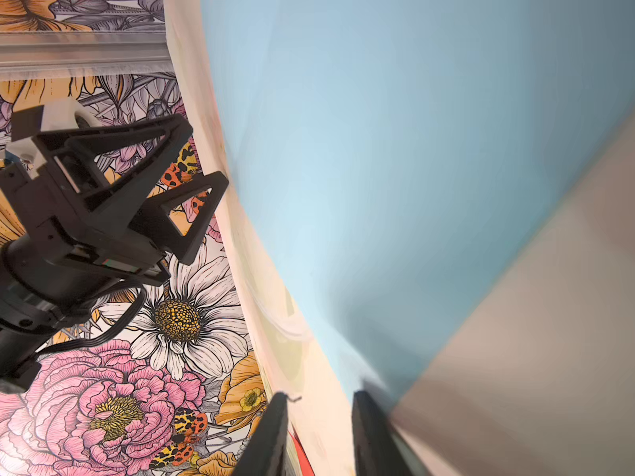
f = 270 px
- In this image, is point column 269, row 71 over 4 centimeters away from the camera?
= yes
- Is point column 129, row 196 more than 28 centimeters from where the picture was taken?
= no
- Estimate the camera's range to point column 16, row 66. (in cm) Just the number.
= 38.0
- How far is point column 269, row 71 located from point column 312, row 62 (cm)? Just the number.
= 2.8
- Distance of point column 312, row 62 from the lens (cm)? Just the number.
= 6.1
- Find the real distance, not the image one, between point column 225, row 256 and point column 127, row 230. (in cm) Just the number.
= 41.8
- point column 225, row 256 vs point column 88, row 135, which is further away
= point column 225, row 256
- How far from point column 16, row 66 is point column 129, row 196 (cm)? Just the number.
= 41.6
